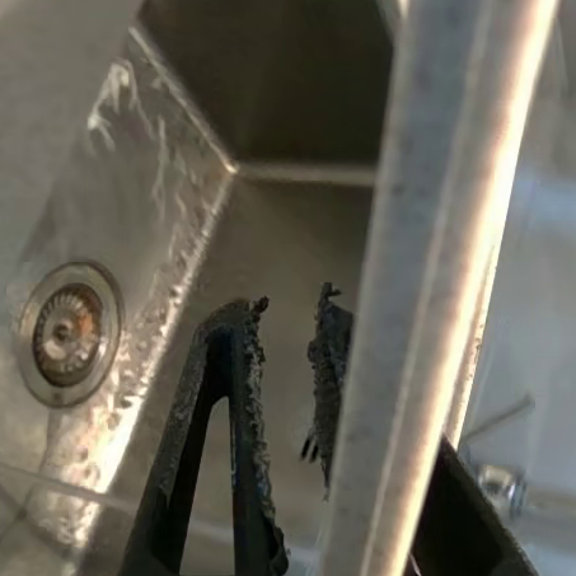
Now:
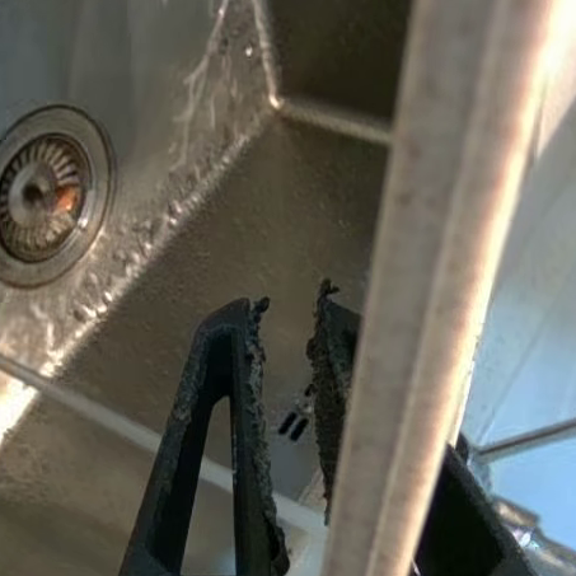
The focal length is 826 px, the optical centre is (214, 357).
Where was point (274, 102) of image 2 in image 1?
[230, 169]
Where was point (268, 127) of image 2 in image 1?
[234, 192]
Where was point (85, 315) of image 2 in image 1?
[129, 402]
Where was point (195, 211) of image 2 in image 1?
[192, 285]
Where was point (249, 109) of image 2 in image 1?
[212, 184]
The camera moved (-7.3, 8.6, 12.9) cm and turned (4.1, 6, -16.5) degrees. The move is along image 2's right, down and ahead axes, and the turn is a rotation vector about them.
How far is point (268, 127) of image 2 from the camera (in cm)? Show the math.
Match in image 1: (234, 192)
Lens distortion: small
Corrected for the turn = (234, 192) rotated by (-4.1, -6, 16.5) degrees = (186, 252)
Disparity in y = 252 - 127 = 125 px
Pixels from centre = 252 - 357 = -105 px
Depth = (focal length · move down - pixels from centre · move ahead) / disparity = (826 · 8.6 - (-105) · 12.9) / 125 = (7103.6 - (-1354.5)) / 125 = 8458.1 / 125 = 67.7 cm
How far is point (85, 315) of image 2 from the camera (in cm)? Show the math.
Match in image 1: (129, 402)
Lens distortion: small
Corrected for the turn = (129, 402) rotated by (-4.1, -6, 16.5) degrees = (23, 423)
Disparity in y = 423 - 315 = 108 px
Pixels from centre = 423 - 357 = 66 px
Depth = (focal length · move down - pixels from centre · move ahead) / disparity = (826 · 8.6 - 66 · 12.9) / 108 = (7103.6 - 851.4) / 108 = 6252.2 / 108 = 57.9 cm
